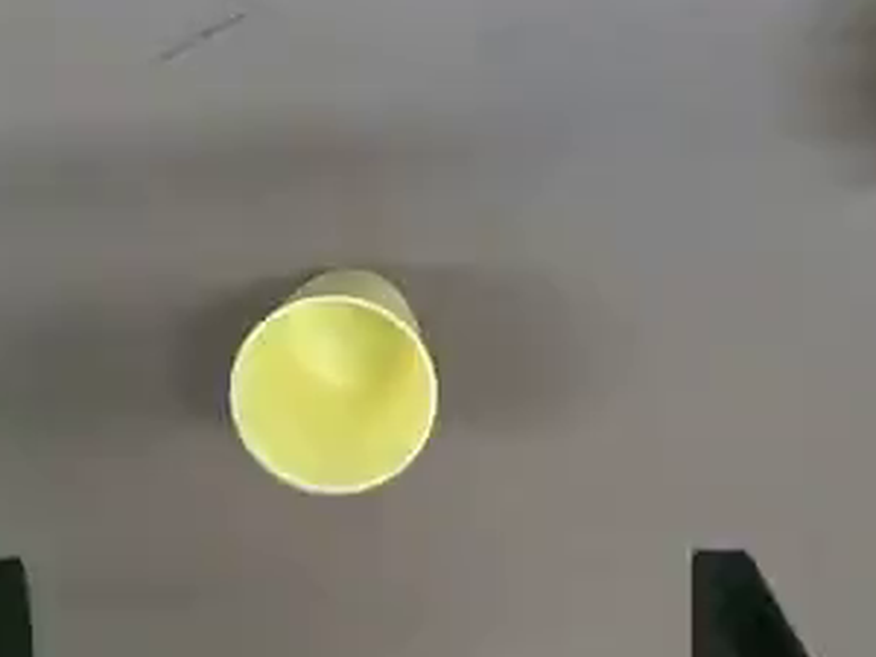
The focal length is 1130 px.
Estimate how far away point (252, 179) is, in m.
0.489
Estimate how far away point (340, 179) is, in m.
0.488
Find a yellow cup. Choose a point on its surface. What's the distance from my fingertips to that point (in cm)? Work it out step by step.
Where the fingertips would meet: at (371, 559), depth ≈ 15.6 cm
Yellow cup: at (334, 375), depth ≈ 44.1 cm
Forward = object depth − fingertip depth = 44.1 − 15.6 = 28.5 cm
Right of the fingertips ≈ -3.0 cm
Down from the fingertips ≈ 2.8 cm
Total distance = √(forward² + right² + down²) = √(28.5² + (-3.0)² + 2.8²) = 28.8 cm
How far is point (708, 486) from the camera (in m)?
0.509
